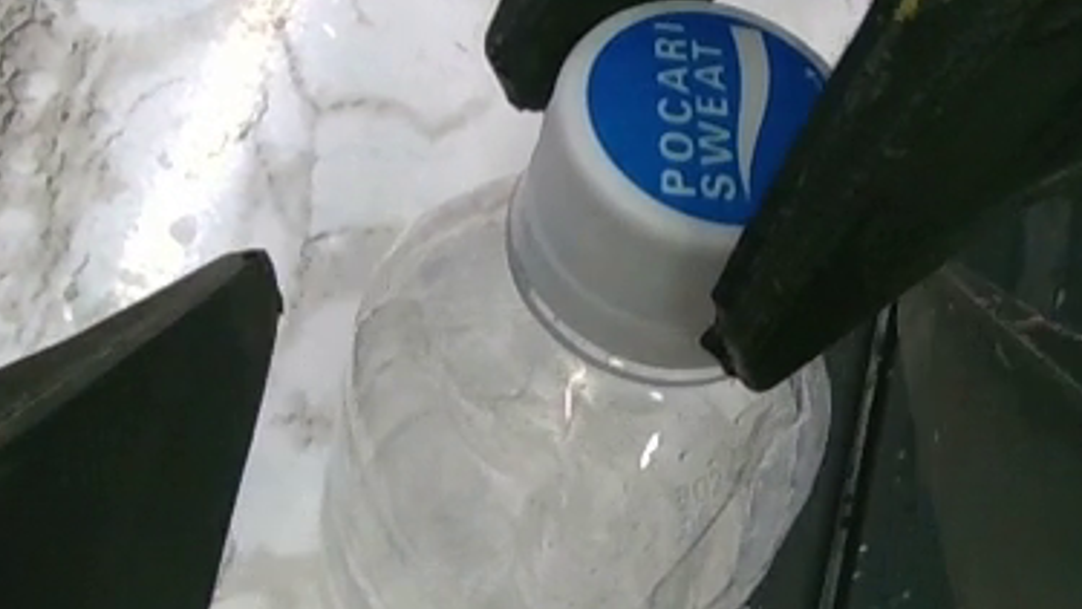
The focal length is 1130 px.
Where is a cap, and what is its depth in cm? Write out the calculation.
Position in the image: (685, 96)
Opposite edges: (590, 353), (718, 6)
Size in the image = sqrt((718 - 590)^2 + (353 - 6)^2) = 370 px
Physical size ≈ 3.5 cm
Depth = focal length * physical size / size in the image = 1130 * 3.5 / 370 = 10.7 cm
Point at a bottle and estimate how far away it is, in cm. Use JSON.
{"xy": [555, 500], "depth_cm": 11.9}
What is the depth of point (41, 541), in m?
0.091
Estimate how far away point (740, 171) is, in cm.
9.5
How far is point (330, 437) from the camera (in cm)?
32.1
